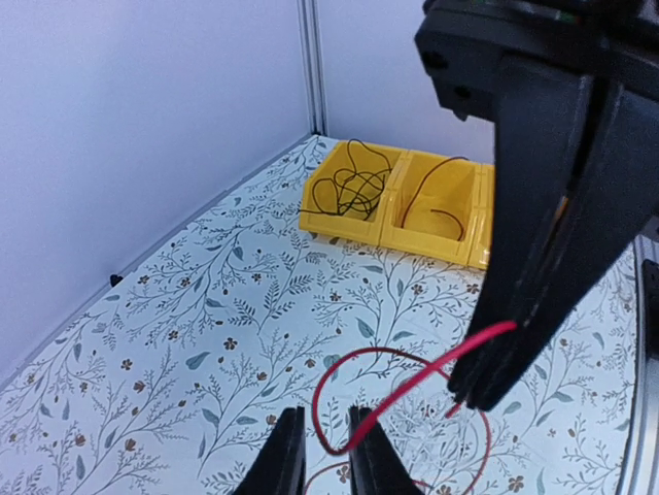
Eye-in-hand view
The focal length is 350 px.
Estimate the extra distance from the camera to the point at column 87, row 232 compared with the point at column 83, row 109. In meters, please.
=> 0.068
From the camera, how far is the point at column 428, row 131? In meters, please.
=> 0.675
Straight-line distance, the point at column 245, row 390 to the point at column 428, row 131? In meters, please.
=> 0.586
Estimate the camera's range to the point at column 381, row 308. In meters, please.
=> 0.423
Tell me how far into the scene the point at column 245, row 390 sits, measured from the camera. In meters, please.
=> 0.353
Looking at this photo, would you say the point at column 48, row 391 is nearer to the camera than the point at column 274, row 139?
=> yes
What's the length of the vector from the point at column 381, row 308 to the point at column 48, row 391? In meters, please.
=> 0.461
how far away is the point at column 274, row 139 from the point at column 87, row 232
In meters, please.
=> 0.431
